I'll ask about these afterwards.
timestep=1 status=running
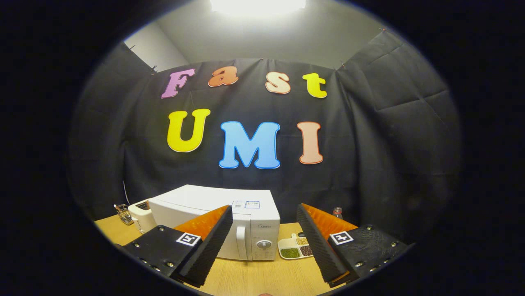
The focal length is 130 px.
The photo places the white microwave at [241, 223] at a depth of 262mm.
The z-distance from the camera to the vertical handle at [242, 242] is 240mm.
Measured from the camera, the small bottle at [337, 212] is 335mm away.
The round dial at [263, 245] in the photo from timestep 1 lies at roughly 262mm from the camera.
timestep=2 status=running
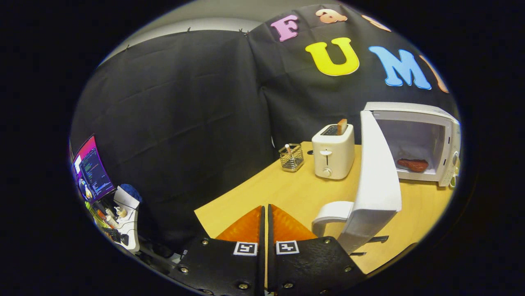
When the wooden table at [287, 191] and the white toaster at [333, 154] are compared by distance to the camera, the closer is the white toaster.
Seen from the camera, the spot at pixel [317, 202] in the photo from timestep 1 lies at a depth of 693mm.
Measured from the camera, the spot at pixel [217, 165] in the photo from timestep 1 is 715mm away.
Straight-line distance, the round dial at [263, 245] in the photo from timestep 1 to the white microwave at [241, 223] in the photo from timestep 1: 95mm.
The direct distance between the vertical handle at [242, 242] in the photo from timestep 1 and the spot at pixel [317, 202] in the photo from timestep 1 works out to 582mm.
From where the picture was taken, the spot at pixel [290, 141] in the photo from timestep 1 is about 755mm away.
